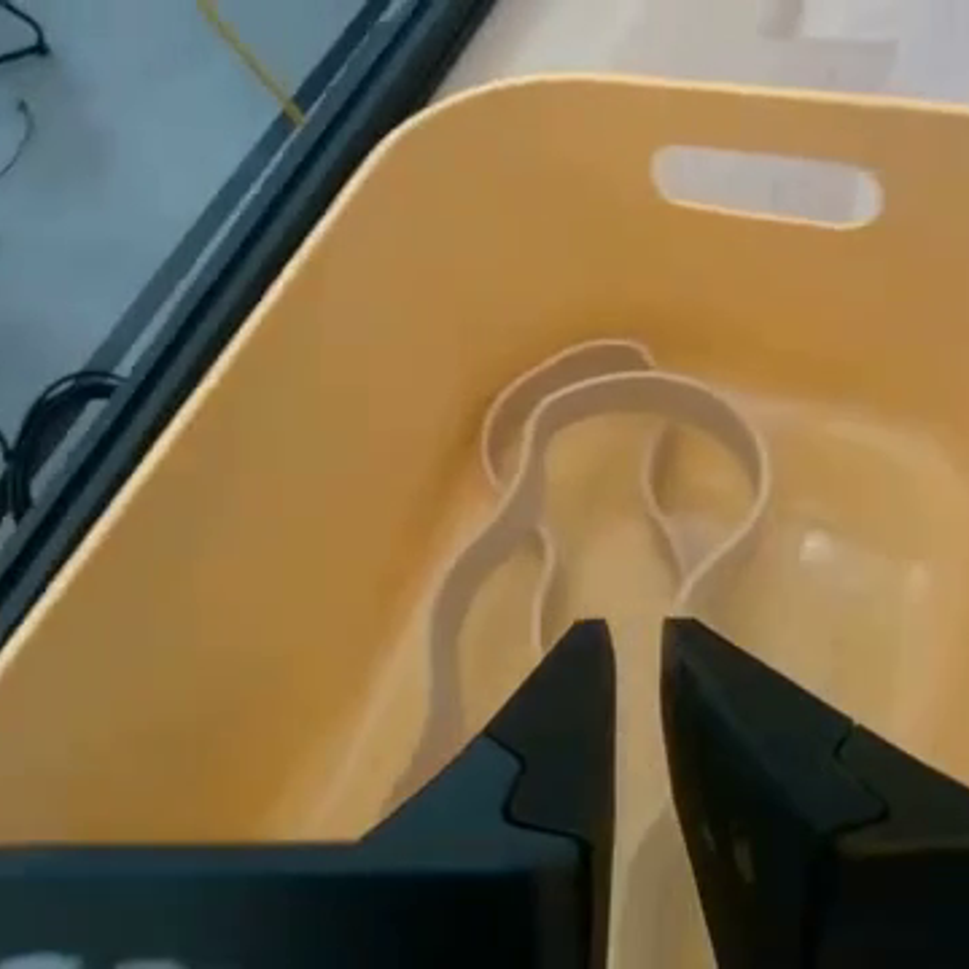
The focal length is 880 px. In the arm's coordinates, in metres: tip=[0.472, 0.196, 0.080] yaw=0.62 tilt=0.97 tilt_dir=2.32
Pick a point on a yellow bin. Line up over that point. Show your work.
Yellow bin: pixel (197, 703)
Going straight down, the gripper lands at: (675, 810)
Gap right in the image ≈ -0.084 m
Gap up in the image ≈ 0.013 m
Image right, in the arm's axes = (cos(yaw), sin(yaw)) = (cos(0.62), sin(0.62)) = (0.814, 0.581)
Image up, in the arm's axes = (-sin(yaw), cos(yaw)) = (-0.581, 0.814)
Move = gap right * image right + gap up * image up = -0.084 * (0.814, 0.581) + 0.013 * (-0.581, 0.814) = (-0.076, -0.038) m
Goal = tip + move = (0.472, 0.196) + (-0.076, -0.038) = (0.396, 0.158) m
Distance to move = sqrt((-0.076)^2 + (-0.038)^2) = 0.085 m
Already lined up (within 0.02 m)? 0.085 >= 0.02, so no
